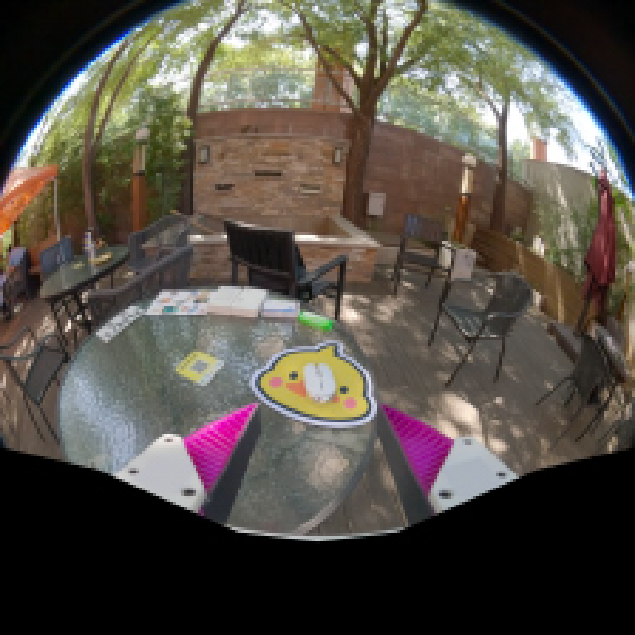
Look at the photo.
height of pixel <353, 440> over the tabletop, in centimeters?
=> Roughly 0.0 cm.
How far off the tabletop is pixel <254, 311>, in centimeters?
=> Roughly 2.1 cm.
